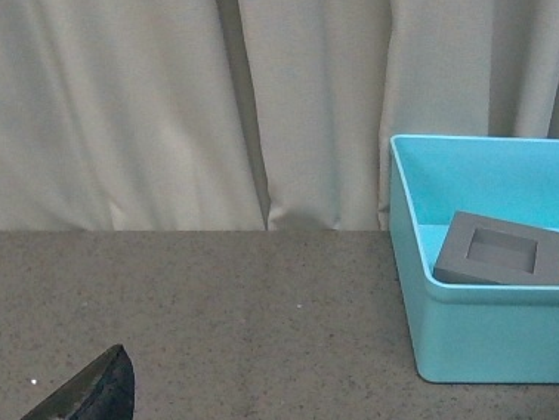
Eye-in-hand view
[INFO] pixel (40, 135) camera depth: 585 millimeters
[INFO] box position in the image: (539, 333)
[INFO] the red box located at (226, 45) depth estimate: not in view
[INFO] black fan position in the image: not in the image
